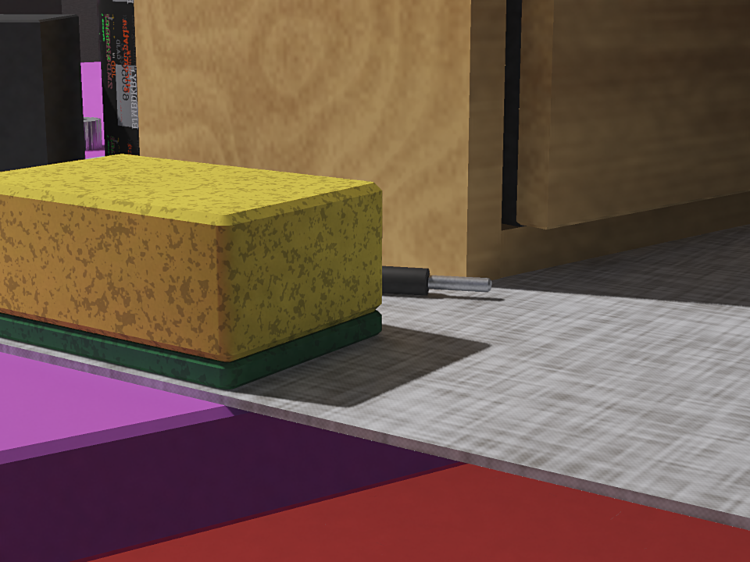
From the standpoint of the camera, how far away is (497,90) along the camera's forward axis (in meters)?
0.383

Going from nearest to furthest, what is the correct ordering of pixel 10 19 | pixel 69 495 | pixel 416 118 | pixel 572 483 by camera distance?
pixel 572 483 → pixel 69 495 → pixel 416 118 → pixel 10 19

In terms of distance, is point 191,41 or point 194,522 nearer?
point 194,522

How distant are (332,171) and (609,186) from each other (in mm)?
87

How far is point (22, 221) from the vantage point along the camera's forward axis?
32.0cm

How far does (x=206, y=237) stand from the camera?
28.6cm

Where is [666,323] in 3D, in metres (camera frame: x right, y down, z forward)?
(0.076, 0.011, 0.348)

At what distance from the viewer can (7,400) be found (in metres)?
0.292

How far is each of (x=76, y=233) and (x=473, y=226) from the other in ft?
0.407

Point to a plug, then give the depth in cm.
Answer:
[426, 282], 37.5 cm

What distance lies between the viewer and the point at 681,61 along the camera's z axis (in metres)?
0.420

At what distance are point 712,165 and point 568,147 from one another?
74mm

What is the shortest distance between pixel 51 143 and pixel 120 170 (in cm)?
21.8

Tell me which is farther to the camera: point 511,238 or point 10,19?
point 10,19

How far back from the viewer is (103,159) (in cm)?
36.7

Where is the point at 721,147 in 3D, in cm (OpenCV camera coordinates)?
(11.5, -4.4, 44.3)

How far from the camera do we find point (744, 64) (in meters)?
0.444

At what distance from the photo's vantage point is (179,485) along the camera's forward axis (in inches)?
11.17
